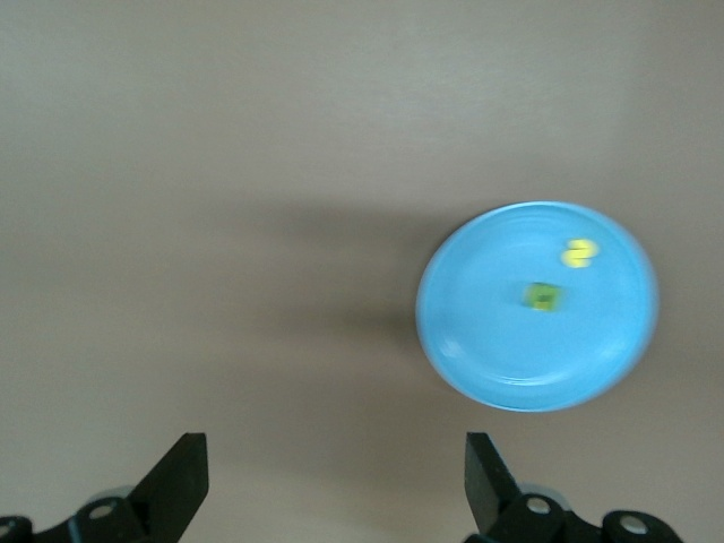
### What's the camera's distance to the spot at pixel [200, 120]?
Roughly 38.5 cm from the viewpoint.

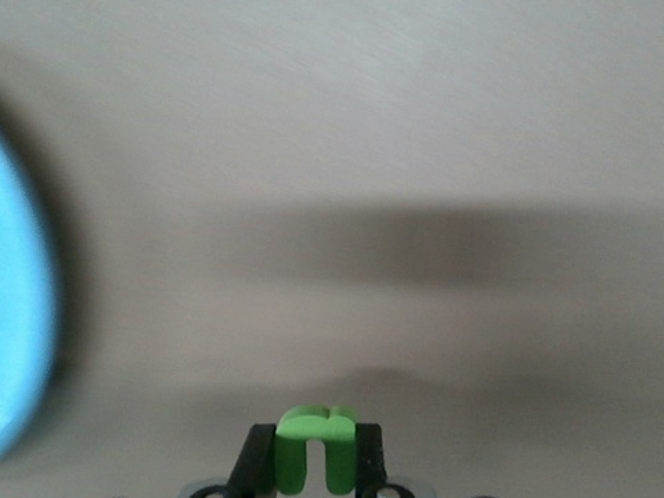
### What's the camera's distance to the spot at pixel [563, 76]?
Roughly 17.8 cm from the viewpoint.

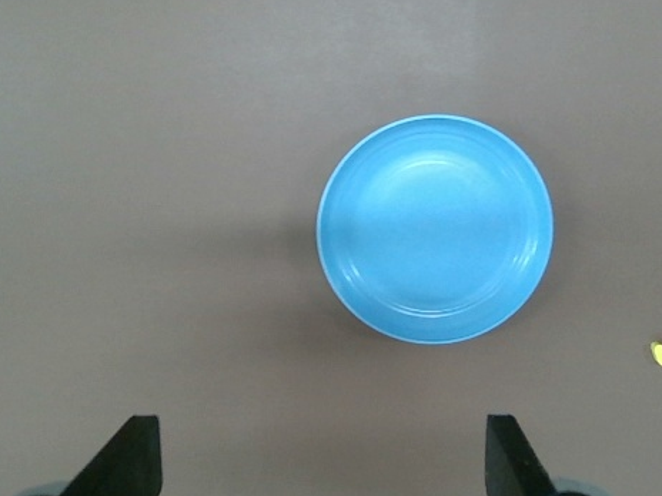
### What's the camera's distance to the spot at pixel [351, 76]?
Roughly 45.8 cm from the viewpoint.

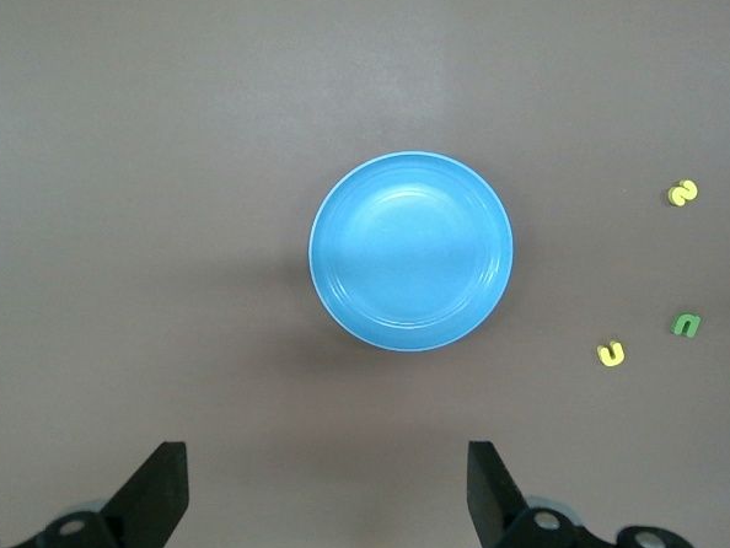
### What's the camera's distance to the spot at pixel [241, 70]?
Roughly 44.2 cm from the viewpoint.

